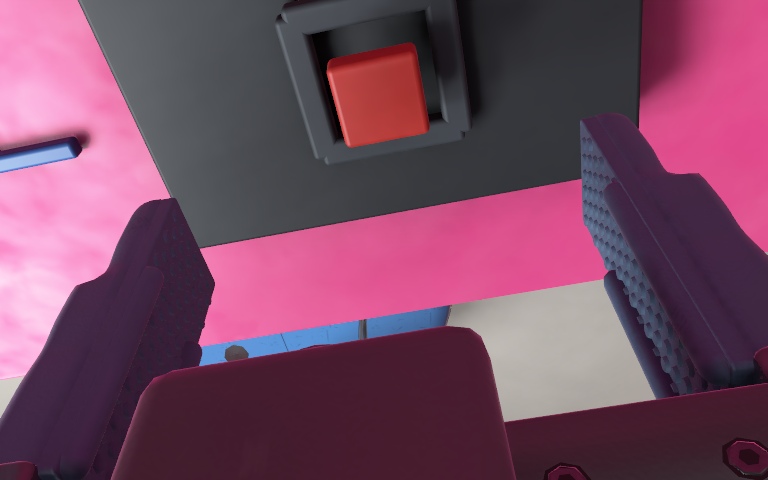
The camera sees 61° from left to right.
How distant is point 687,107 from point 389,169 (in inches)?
5.33

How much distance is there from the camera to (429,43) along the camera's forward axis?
0.717 feet

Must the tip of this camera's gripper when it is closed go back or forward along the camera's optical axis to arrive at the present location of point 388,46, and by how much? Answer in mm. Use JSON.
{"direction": "forward", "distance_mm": 61}

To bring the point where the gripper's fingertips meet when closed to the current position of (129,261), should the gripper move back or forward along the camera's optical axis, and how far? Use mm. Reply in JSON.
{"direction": "back", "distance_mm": 23}

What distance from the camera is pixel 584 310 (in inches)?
55.31

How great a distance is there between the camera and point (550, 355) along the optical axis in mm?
1485

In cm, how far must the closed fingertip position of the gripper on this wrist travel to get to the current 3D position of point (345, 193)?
9.6

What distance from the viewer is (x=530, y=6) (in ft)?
0.70

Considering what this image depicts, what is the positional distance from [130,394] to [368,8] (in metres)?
0.14

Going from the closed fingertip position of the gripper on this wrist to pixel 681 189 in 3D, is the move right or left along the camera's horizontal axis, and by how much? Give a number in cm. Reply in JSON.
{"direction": "right", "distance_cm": 5.3}

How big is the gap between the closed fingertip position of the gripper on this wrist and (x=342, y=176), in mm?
93

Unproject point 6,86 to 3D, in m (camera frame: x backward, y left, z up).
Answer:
(-0.265, 0.154, 0.063)

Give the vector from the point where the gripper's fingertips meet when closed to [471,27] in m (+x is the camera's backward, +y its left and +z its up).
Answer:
(-0.058, -0.029, 0.063)

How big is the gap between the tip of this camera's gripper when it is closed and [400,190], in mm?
95

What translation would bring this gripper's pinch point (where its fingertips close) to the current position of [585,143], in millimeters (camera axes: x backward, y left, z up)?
(16, -44, 13)

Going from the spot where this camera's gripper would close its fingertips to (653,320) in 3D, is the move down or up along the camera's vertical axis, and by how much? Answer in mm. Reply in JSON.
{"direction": "down", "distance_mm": 22}

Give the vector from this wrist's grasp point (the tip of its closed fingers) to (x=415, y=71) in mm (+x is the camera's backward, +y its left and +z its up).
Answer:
(-38, -10, 43)

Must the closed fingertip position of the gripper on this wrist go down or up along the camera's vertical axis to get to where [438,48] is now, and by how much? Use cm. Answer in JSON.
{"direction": "up", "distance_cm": 5.4}

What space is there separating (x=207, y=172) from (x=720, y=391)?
207mm

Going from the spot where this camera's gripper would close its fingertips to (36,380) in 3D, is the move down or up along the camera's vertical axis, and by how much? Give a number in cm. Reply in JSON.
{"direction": "down", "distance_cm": 3.2}
